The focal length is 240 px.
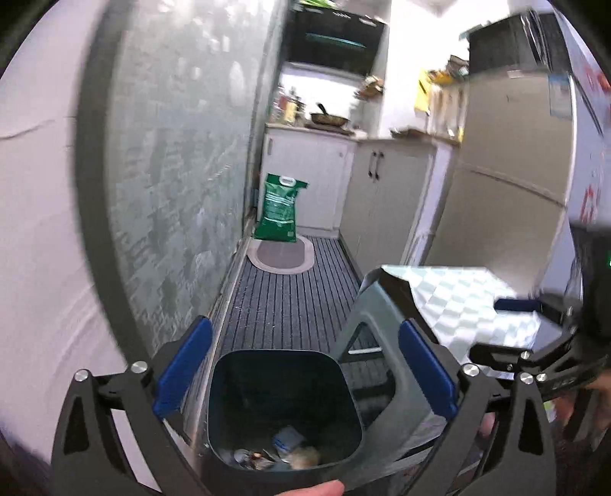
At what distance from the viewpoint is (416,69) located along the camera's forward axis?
3.652 feet

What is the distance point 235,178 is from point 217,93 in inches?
15.86

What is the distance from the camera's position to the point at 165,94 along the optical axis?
0.724 ft

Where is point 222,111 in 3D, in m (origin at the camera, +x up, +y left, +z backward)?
(0.351, 0.201, -0.483)

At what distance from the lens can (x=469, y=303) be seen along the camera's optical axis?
1.041ft

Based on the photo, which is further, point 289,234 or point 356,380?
point 289,234

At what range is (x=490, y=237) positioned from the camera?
0.43m

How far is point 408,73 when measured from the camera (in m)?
1.14

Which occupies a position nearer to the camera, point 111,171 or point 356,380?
point 111,171

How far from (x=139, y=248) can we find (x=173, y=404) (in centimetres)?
25.3

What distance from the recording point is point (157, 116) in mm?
221

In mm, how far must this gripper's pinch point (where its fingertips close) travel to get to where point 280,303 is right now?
846

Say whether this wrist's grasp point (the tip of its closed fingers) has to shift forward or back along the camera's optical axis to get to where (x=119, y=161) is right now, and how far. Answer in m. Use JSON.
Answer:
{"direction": "forward", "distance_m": 0.045}

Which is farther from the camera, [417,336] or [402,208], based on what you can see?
[402,208]

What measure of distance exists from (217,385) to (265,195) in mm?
1231

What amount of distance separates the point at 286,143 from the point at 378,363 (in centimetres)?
130.2

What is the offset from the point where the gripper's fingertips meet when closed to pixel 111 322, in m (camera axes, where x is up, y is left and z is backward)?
(-0.035, 0.194, -0.040)

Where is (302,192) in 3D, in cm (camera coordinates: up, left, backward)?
(39.9, 0.7, -150.7)

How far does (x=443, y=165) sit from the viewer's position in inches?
24.27

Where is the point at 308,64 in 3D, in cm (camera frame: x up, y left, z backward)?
(154.1, -3.8, -146.1)

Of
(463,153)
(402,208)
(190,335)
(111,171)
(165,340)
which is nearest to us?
(190,335)

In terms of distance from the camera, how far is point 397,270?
14.37 inches

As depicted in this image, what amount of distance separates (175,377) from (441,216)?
0.80 metres

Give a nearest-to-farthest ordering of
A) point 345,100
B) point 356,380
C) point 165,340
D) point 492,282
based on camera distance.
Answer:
1. point 165,340
2. point 492,282
3. point 356,380
4. point 345,100

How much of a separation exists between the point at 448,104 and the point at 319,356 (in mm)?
1620

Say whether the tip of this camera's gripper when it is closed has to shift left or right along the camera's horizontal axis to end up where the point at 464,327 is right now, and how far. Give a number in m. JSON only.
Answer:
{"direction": "right", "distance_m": 0.212}

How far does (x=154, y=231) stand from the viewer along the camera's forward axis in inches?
11.33
